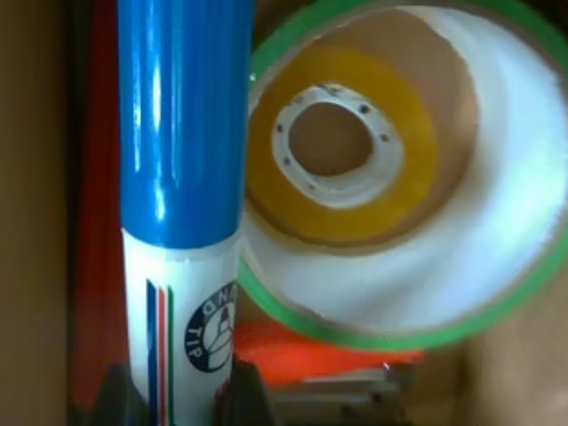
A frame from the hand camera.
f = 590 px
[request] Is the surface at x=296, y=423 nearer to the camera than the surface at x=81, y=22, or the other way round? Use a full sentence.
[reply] From the camera's viewpoint, the closer of the surface at x=81, y=22 and the surface at x=296, y=423 is the surface at x=81, y=22.
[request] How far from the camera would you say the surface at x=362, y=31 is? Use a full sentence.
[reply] The surface at x=362, y=31 is at a depth of 17.1 cm.
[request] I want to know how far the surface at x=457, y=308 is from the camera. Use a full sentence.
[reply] Relative to the camera, the surface at x=457, y=308 sits at a depth of 16.4 cm.
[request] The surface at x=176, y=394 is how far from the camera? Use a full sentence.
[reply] The distance between the lens and the surface at x=176, y=394 is 7.6 cm.
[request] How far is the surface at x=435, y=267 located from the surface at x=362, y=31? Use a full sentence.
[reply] The real-world distance between the surface at x=435, y=267 and the surface at x=362, y=31 is approximately 7.0 cm.
